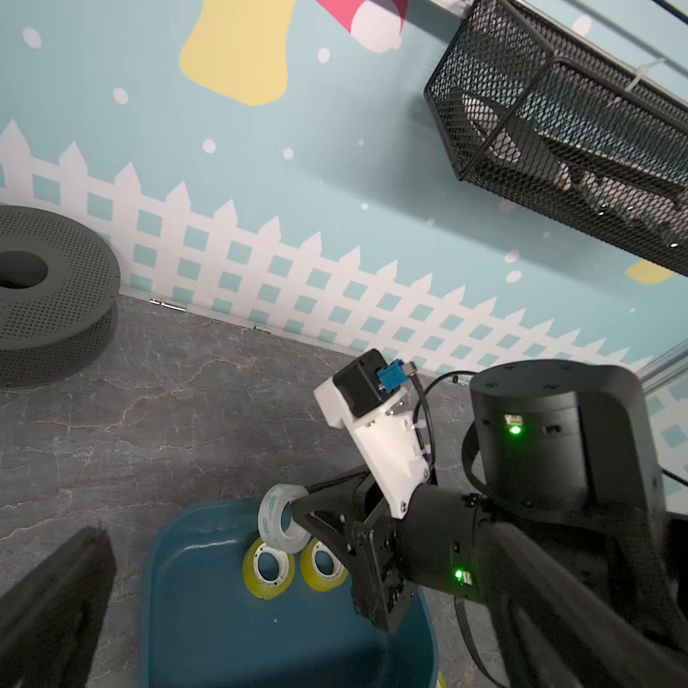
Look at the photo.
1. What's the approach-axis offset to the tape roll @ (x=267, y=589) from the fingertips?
15.3 centimetres
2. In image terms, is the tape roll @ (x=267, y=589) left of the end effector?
yes
